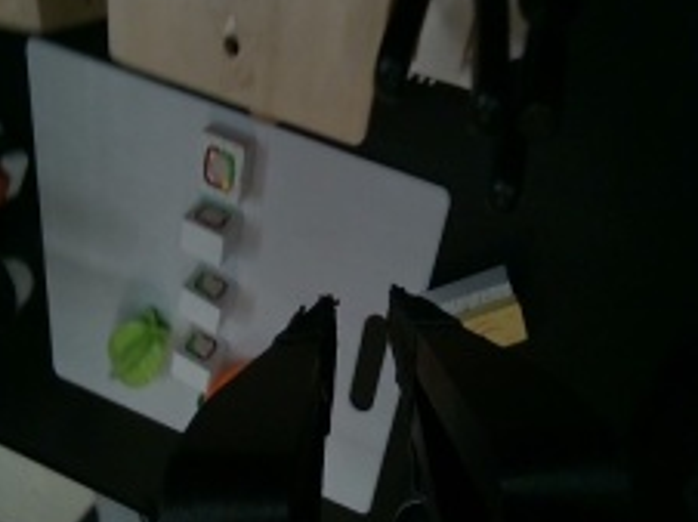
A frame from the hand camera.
1. Estimate how far from the lens the green vegetable seen at <140, 347> is.
a: 43.7 cm
b: 76.5 cm
a
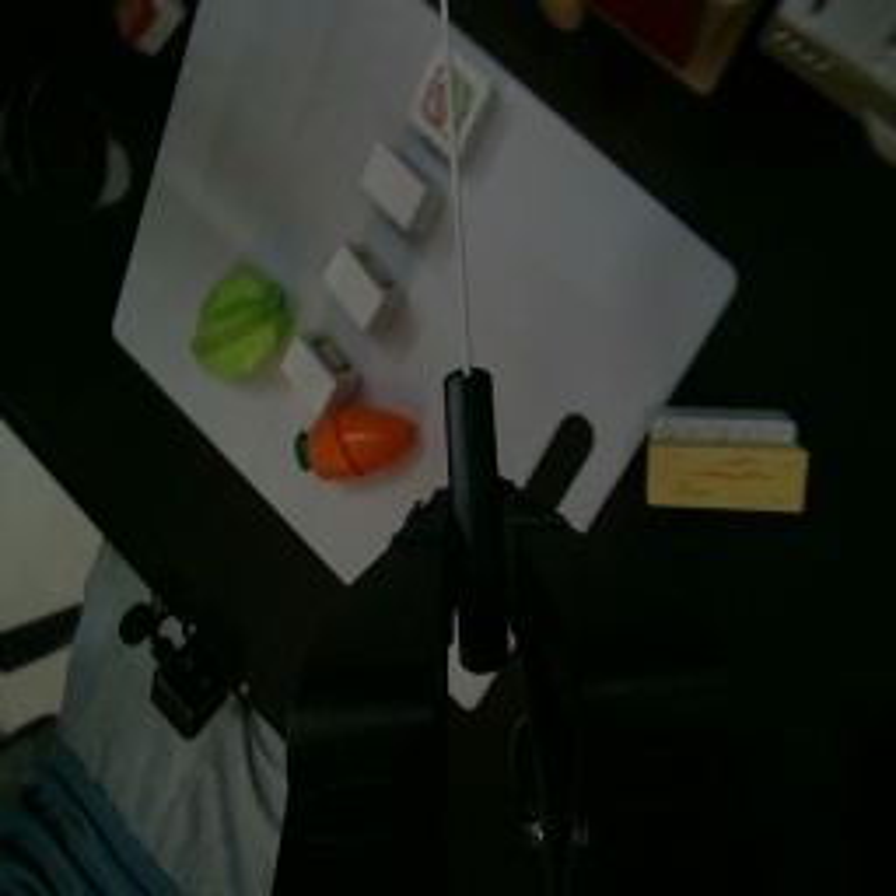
2. Estimate how far from the lens the green vegetable seen at <243, 320> is.
a: 35.0 cm
b: 13.4 cm
c: 21.6 cm
d: 56.8 cm
a
